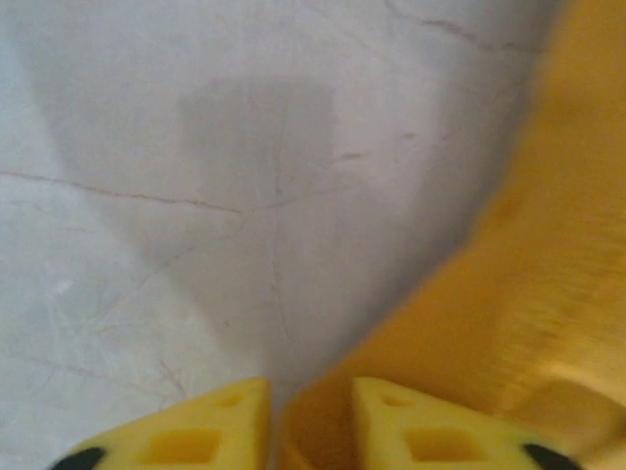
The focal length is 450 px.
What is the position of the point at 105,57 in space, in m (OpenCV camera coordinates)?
(-0.038, -0.033, 0.080)

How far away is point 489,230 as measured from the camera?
0.09 m

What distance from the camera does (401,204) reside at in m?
0.09

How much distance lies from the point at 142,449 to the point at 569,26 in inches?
4.12

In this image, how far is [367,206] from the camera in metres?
0.09

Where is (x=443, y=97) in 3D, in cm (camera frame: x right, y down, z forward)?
(2.6, -2.7, 8.9)

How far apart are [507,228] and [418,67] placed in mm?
36

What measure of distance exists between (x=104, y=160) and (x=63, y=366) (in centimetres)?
4.4

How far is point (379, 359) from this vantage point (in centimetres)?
9.1

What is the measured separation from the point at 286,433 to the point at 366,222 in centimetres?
4.7

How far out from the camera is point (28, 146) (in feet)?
0.27

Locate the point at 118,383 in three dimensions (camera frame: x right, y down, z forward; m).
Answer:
(-0.041, 0.032, 0.094)

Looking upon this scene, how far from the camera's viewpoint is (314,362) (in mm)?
98

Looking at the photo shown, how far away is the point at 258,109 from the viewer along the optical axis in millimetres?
85

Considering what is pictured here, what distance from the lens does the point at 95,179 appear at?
3.33 inches

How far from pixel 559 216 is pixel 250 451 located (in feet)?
0.22

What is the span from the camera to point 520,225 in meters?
0.09
